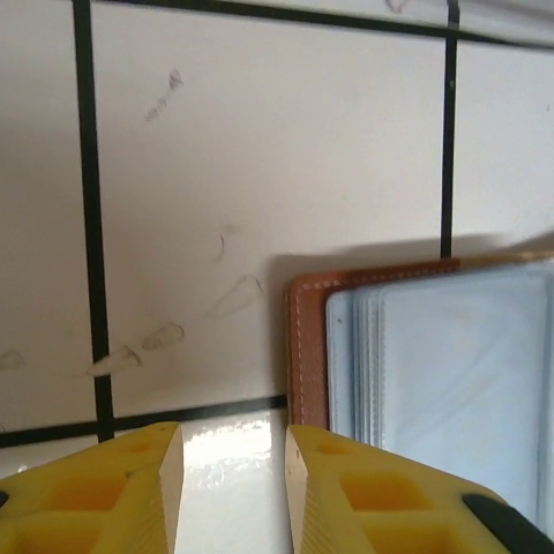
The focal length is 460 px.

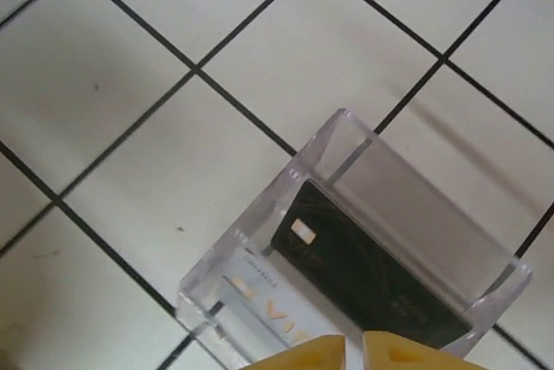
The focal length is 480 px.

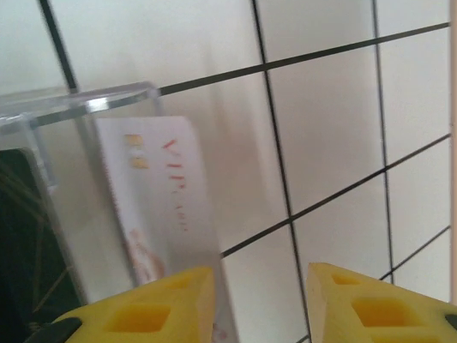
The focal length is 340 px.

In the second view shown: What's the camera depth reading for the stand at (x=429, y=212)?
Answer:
roughly 25.2cm
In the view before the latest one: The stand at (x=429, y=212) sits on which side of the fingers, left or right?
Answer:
right
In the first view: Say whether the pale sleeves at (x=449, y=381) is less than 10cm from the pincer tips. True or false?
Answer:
true
